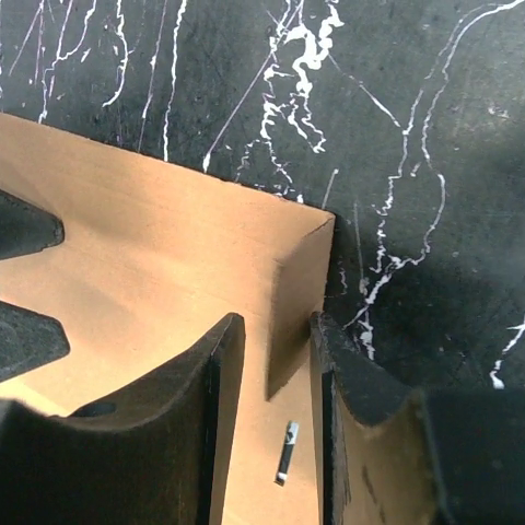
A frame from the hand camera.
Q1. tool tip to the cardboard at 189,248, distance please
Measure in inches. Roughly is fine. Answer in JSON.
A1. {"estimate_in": 2}

